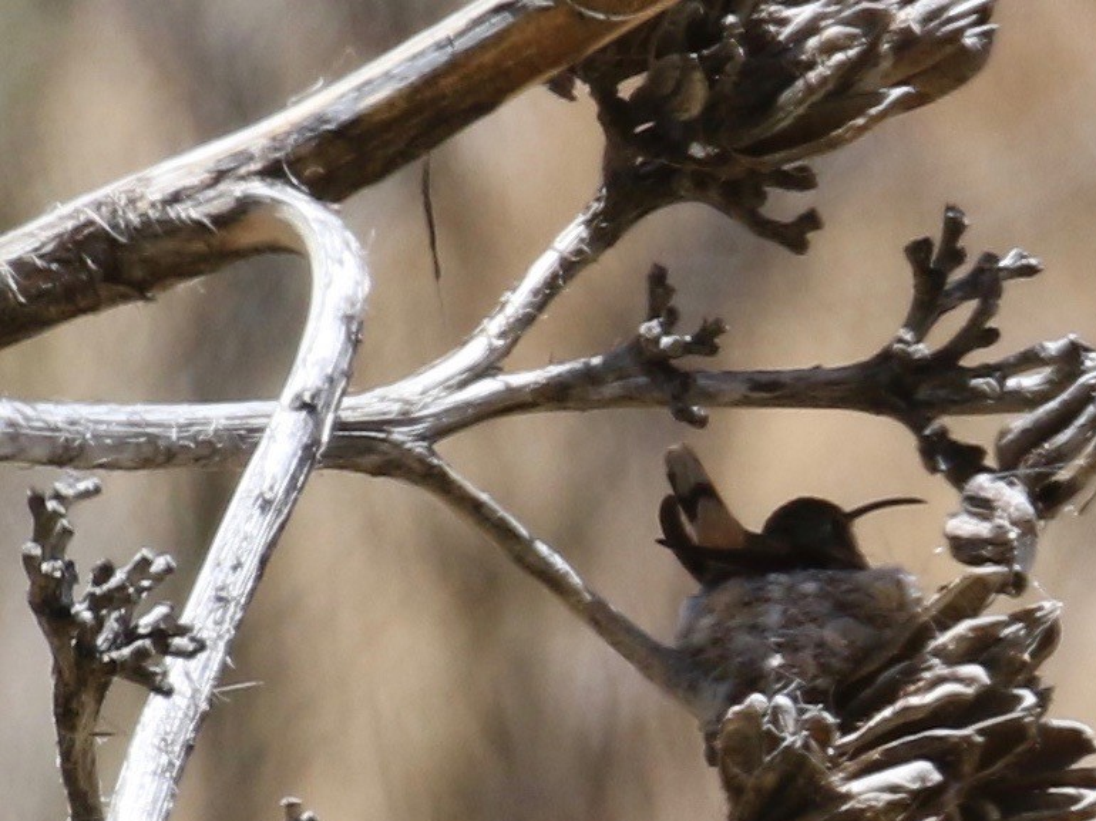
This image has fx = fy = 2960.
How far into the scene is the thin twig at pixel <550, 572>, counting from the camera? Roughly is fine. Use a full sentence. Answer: The camera sees the thin twig at pixel <550, 572> at a depth of 55 centimeters.
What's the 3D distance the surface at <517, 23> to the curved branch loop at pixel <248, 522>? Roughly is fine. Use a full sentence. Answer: The real-world distance between the surface at <517, 23> and the curved branch loop at pixel <248, 522> is approximately 12 centimeters.
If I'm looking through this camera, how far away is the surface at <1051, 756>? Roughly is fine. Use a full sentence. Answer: The surface at <1051, 756> sits 54 centimeters from the camera.
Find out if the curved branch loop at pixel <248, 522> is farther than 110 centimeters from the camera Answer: no
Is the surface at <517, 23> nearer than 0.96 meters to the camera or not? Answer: yes
